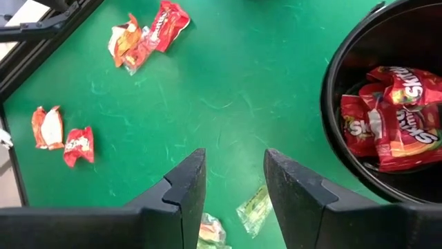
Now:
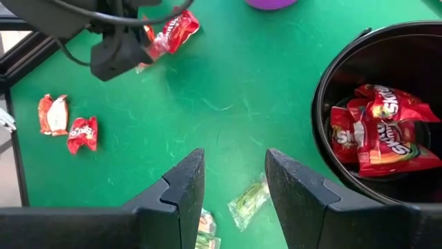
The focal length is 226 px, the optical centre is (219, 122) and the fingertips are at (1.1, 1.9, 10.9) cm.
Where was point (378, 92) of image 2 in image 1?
[395, 74]
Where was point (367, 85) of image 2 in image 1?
[381, 67]
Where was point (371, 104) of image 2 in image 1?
[389, 89]
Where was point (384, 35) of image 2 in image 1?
[400, 8]
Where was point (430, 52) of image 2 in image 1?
out of view
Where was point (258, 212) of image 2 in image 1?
[269, 216]
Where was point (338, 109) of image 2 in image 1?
[348, 97]
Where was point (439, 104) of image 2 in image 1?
out of view
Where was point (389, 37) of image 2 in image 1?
[406, 10]
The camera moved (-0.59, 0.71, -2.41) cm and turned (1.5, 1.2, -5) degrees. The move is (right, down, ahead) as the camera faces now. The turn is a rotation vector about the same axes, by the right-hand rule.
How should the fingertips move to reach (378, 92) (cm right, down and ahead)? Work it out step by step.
Match in image 1: (395, 74)
Lens distortion: small, but the shift is too small to rely on once the turn is undone
Depth by eye ≈ 22.9 cm
Right of the camera ≈ 16.3 cm
Down from the camera ≈ -3.1 cm
Offset = (right, down, depth) - fingertips = (16.3, -3.1, 22.9) - (1.1, 1.9, 10.9) = (15.2, -5.0, 12.0) cm
Is that point where the fingertips would close? no
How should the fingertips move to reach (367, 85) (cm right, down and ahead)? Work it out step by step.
Match in image 1: (381, 67)
Lens distortion: small
Corrected for the turn = (381, 67) rotated by (-1.5, -1.2, 5) degrees = (377, 88)
Parallax in x = 377 - 367 = 10 px
Pixels from centre = 377 - 219 = 158 px
Depth = (focal length · move right - pixels from centre · move ahead) / parallax = (226 · (-0.59) - 158 · (-2.41)) / 10 = (-133.34 - (-380.78)) / 10 = 247.44 / 10 = 24.7 cm
Right of the camera ≈ 16.3 cm
Down from the camera ≈ -4.2 cm
Offset = (right, down, depth) - fingertips = (16.3, -4.2, 24.7) - (1.1, 1.9, 10.9) = (15.2, -6.1, 13.8) cm
Is that point where the fingertips would close? no
